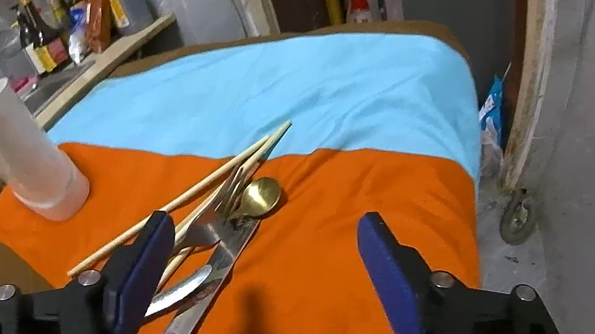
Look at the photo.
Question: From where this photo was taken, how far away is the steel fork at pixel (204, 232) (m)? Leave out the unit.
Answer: 0.193

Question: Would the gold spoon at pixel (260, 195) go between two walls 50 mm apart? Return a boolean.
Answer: True

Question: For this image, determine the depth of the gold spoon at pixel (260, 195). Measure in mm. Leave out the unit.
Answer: 197

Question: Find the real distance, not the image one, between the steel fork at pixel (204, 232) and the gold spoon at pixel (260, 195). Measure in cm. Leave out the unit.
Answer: 4.4

